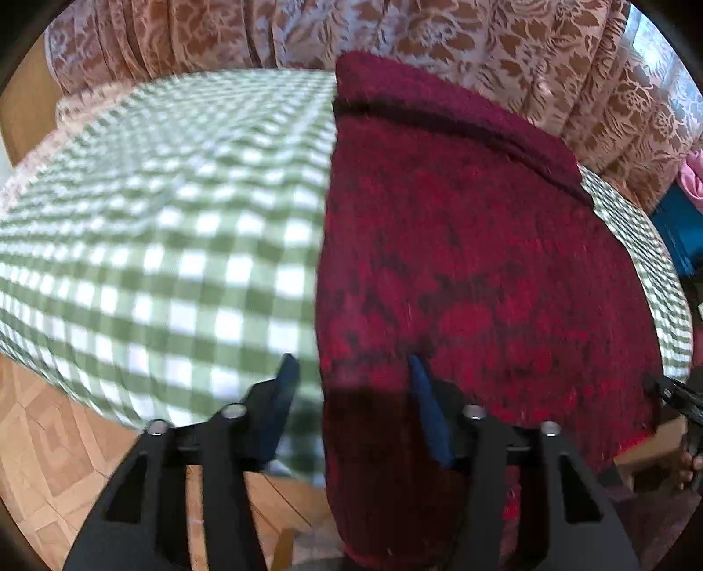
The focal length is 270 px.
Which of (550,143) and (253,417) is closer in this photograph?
(253,417)

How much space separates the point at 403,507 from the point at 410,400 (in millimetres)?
51

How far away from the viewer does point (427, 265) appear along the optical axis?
0.144 m

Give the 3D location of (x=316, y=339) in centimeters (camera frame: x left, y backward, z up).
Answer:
(1.6, -12.3, -2.1)

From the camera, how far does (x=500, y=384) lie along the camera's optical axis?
0.123 metres

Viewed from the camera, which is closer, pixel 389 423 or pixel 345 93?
pixel 389 423

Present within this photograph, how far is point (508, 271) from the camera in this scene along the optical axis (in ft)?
0.506

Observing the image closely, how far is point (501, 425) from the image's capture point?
0.065m

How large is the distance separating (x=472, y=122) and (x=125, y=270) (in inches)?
13.43

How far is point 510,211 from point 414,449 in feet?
0.618

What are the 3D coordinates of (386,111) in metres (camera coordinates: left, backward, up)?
(-0.037, -0.231, 0.189)

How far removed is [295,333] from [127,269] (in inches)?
4.05

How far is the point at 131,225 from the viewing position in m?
0.125

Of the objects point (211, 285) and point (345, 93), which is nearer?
point (211, 285)

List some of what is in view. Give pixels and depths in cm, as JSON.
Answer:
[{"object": "checked table", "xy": [184, 245], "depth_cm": 12.4}]

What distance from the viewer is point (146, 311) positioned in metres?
0.107

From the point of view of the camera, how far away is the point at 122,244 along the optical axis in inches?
4.60

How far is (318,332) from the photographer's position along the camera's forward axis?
0.123m
